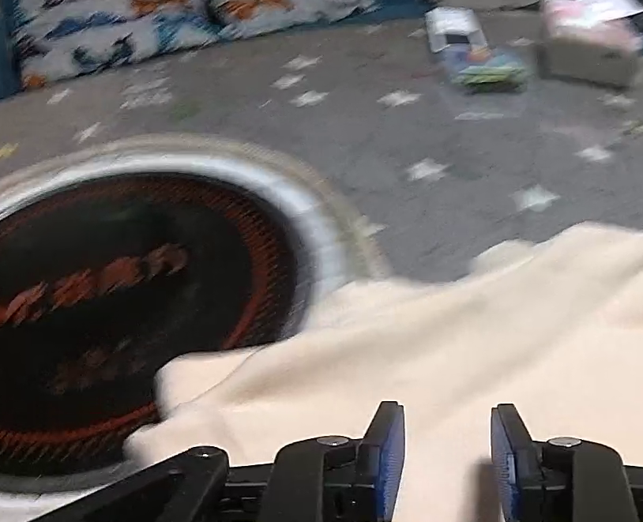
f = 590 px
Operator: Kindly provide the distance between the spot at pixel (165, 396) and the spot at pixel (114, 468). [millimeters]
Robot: Somewhere around 35 millimeters.
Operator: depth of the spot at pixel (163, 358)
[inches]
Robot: Roughly 9.7 inches from the viewpoint.
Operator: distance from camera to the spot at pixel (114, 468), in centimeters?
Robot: Its depth is about 20.2 centimeters.
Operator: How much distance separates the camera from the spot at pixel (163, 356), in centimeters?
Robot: 24.7 centimeters from the camera.
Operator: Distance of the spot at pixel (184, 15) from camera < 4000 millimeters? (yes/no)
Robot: Yes
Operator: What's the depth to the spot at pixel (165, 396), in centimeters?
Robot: Depth: 21.1 centimeters.
